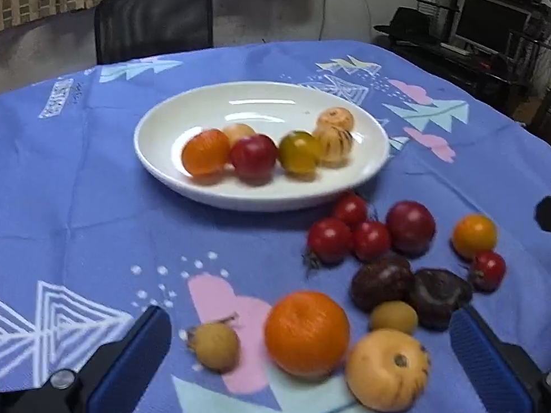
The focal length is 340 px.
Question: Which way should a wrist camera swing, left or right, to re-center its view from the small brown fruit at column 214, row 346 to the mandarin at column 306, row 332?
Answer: right

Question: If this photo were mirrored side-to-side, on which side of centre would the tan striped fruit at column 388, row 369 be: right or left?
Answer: left

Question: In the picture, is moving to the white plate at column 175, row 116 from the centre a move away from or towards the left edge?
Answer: towards

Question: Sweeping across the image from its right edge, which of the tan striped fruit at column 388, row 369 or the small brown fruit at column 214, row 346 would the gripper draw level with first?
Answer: the tan striped fruit

